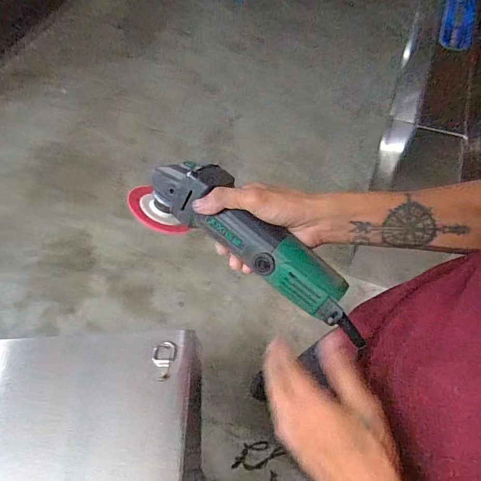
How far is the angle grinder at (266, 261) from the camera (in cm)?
42.4
